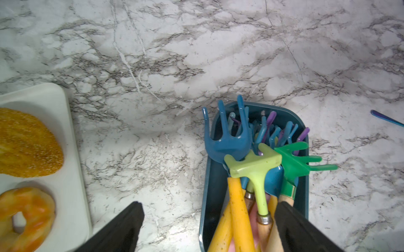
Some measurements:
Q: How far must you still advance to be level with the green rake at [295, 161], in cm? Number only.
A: 9.1
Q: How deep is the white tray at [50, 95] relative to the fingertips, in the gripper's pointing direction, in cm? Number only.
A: 21.4
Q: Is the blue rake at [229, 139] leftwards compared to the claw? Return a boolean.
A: false
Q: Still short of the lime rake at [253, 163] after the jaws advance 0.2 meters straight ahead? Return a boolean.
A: false
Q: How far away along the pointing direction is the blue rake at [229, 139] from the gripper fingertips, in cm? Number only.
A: 11.8
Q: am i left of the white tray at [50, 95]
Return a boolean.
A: false
